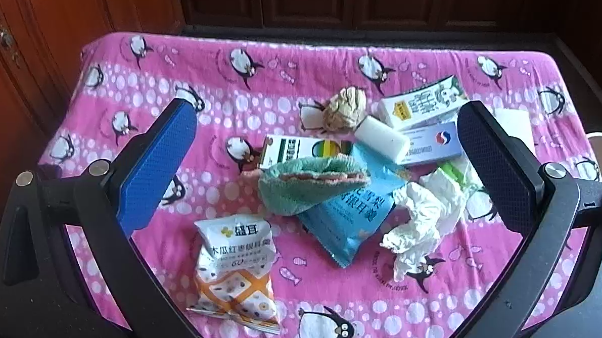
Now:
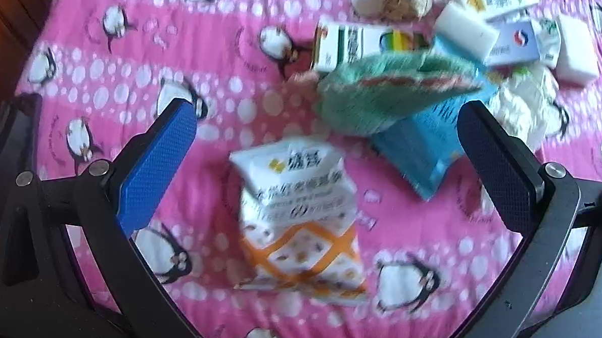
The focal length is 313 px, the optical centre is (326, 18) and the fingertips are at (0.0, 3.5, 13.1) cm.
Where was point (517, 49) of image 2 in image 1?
[439, 147]
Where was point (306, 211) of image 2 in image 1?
[242, 263]
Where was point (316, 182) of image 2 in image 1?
[252, 245]
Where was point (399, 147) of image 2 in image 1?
[319, 226]
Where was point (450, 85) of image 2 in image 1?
[340, 180]
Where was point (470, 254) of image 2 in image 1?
[384, 314]
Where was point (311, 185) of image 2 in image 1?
[249, 247]
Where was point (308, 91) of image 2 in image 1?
[255, 183]
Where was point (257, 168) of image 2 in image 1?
[212, 232]
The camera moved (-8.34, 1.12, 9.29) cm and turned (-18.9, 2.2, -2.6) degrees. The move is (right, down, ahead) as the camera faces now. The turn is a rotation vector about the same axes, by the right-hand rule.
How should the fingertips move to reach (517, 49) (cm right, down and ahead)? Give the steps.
Same point in image 1: (439, 147)
Lens distortion: too large to triangulate
Depth by eye ≈ 28.4 cm
Right of the camera ≈ 20.2 cm
Down from the camera ≈ 3.2 cm
From the fingertips = (right, down, depth) - fingertips = (20.2, 3.2, 28.4) - (0.0, 3.5, 13.1) = (20.2, -0.3, 15.3) cm
Would closing now pinch that exact spot? no
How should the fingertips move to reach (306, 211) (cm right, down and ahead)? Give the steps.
Same point in image 1: (242, 263)
Lens distortion: too large to triangulate
Depth by eye ≈ 18.4 cm
Right of the camera ≈ -1.3 cm
Down from the camera ≈ 13.2 cm
From the fingertips = (right, down, depth) - fingertips = (-1.3, 13.2, 18.4) - (0.0, 3.5, 13.1) = (-1.3, 9.7, 5.3) cm
Would closing now pinch that exact spot? no
